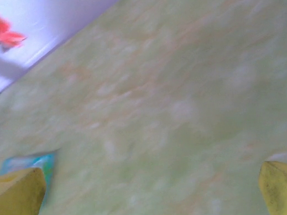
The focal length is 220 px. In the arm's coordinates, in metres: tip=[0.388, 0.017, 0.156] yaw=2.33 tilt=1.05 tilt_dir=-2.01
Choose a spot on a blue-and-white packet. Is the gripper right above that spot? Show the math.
Blue-and-white packet: at (26, 163)
Going straight down, the gripper lands at: (236, 191)
Gap right in the picture ≈ -0.332 m
Gap up in the picture ≈ 0.059 m
Picture right, in the arm's axes = (cos(yaw), sin(yaw)) = (cos(2.33), sin(2.33)) = (-0.688, 0.725)
Picture up, in the arm's axes = (-sin(yaw), cos(yaw)) = (-0.725, -0.688)
Move = gap right · picture right + gap up · picture up = -0.332 · (-0.688, 0.725) + 0.059 · (-0.725, -0.688) = (0.186, -0.281) m
Goal = tip + move = (0.388, 0.017) + (0.186, -0.281) = (0.574, -0.264) m
Distance to move = √(0.186² + (-0.281)²) = 0.337 m
Lined up (within 0.02 m)? 0.337 ≥ 0.02, so no
